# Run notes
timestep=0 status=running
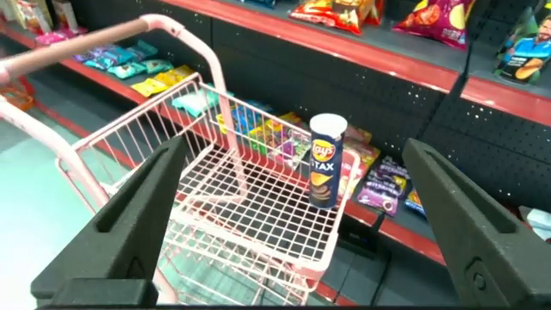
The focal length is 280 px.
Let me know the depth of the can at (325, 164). 54.7 centimeters
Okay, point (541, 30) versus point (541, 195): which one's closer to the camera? Point (541, 30)
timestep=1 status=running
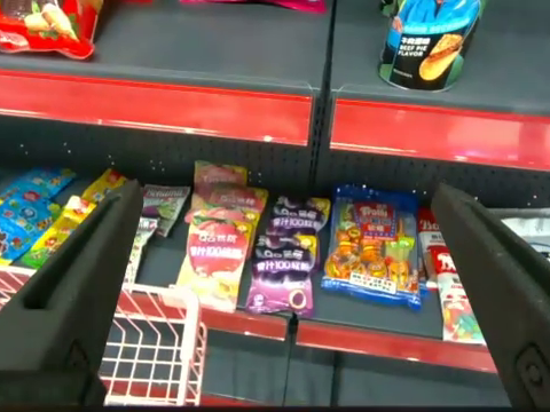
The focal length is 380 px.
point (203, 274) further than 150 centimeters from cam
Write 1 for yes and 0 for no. 0
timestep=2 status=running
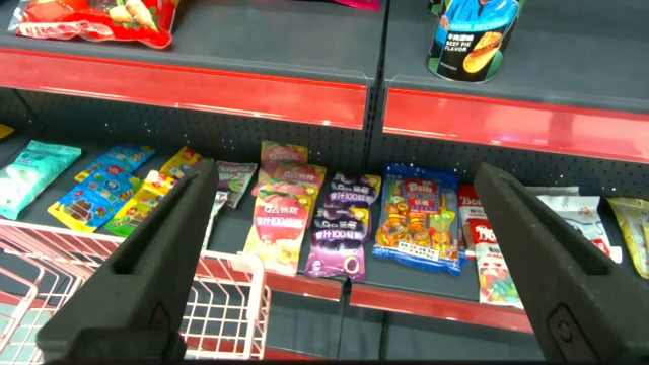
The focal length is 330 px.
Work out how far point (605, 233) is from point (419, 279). 43.4 centimeters
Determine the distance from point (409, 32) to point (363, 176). 41.1 centimeters
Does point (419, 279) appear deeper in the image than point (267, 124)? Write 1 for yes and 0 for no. 0
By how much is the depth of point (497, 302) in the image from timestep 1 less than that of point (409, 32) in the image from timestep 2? 26.4 centimeters
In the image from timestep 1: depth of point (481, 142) 29.0 centimeters
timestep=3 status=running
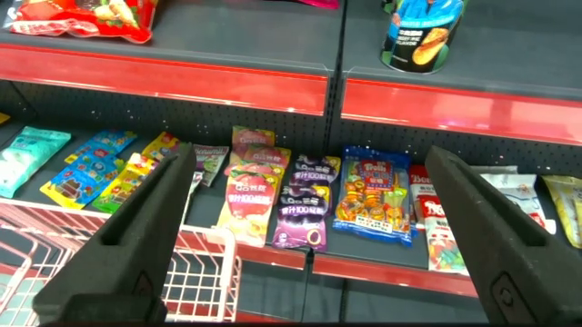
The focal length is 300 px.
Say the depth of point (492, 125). 28.3 centimeters
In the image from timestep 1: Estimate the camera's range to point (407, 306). 61.9 centimeters
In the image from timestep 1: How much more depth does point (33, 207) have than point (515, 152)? 45.6 centimeters
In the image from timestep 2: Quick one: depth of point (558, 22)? 37.7 centimeters
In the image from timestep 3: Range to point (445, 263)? 58.8 centimeters
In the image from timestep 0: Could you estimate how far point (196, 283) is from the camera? 106.0 centimeters
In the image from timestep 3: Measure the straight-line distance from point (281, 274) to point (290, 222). 38.2 centimeters
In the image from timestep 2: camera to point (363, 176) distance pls 74.3 centimeters
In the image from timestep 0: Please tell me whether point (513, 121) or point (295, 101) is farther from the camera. Point (295, 101)
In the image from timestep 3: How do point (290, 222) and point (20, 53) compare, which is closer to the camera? Point (20, 53)
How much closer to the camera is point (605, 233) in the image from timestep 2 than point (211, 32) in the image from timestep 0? 40.2 centimeters
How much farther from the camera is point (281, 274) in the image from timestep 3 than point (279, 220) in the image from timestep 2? 28.9 centimeters
